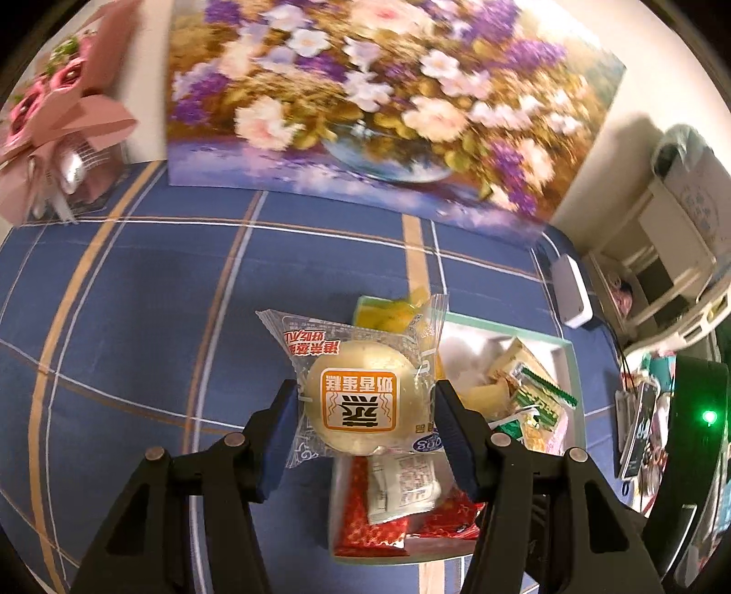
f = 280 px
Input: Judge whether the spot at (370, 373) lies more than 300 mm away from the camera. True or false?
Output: False.
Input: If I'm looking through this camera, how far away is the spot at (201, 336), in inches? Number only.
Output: 9.2
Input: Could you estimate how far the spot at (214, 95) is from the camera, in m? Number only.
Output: 0.226
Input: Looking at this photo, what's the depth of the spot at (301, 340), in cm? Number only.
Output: 12.5
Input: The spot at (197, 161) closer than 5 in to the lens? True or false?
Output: False.
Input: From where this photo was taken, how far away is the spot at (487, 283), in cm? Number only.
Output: 35.1
